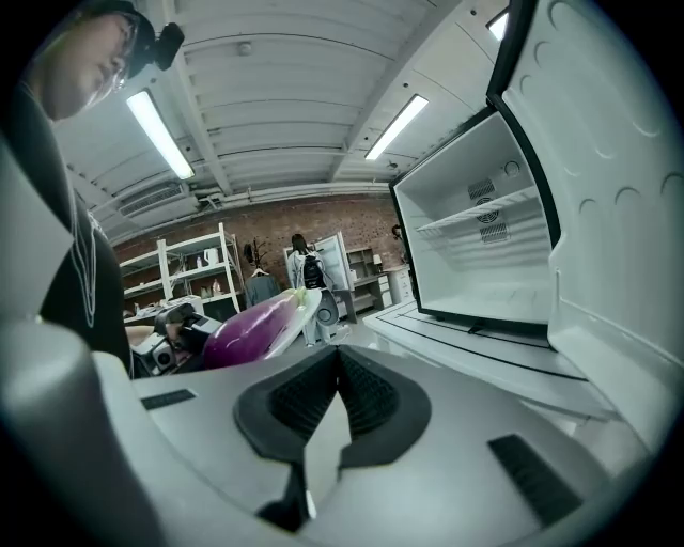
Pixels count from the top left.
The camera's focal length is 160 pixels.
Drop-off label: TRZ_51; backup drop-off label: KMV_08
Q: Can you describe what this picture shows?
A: It is a fisheye view over a gripper in a workshop-like room, with an open empty fridge-like compartment on the right, a shiny purple item near the middle, a person leaning in at the left and shelves along a brick wall.
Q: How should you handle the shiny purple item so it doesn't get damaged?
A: Grip it gently around its middle and avoid squeezing hard, so its smooth skin doesn't bruise.
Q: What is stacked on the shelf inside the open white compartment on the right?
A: Nothing is stacked there; the shelf inside the open compartment is empty.
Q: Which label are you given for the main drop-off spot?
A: TRZ_51
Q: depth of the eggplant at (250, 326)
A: 0.13 m
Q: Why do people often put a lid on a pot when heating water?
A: A lid traps heat and steam, so the water boils sooner and uses less energy.
